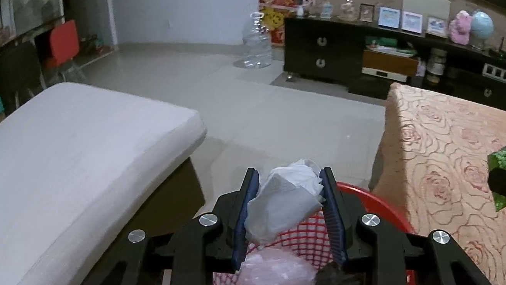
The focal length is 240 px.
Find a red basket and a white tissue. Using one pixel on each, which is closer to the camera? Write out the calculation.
Red basket: at (309, 241), depth ~ 28.7 cm
White tissue: at (287, 198), depth ~ 9.7 cm
Comparison: 9.7 < 28.7
Closer: white tissue
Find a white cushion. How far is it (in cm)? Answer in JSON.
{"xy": [109, 164], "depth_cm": 31.0}
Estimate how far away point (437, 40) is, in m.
1.14
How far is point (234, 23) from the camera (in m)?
2.01
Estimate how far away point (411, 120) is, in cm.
48.8
